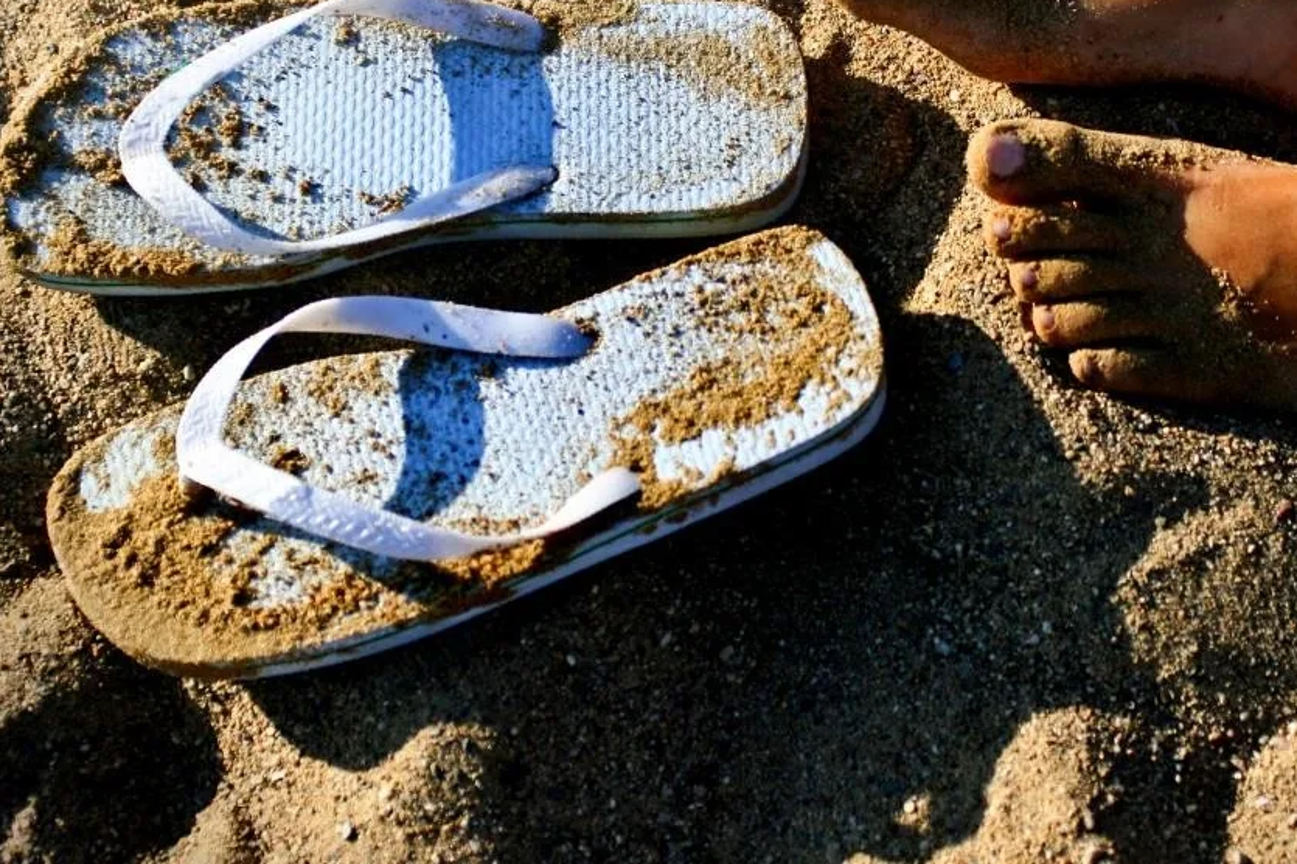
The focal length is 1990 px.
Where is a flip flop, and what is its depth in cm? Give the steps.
Location: (457, 459)
Endpoints: (70, 580), (875, 325)
Span in the image = √((875 - 70)² + (580 - 325)²) = 844 px
True span ≈ 25.3 cm
Distance = focal length · true span / span in the image = 1990 · 25.3 / 844 = 59.7 cm
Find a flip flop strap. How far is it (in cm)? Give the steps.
Location: (344, 510)
Endpoints: (179, 446), (639, 479)
Span in the image = √((639 - 179)² + (479 - 446)²) = 461 px
True span ≈ 13.7 cm
Distance = focal length · true span / span in the image = 1990 · 13.7 / 461 = 59.1 cm
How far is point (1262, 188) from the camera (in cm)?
61.6
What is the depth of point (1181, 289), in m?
0.619
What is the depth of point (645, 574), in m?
0.592
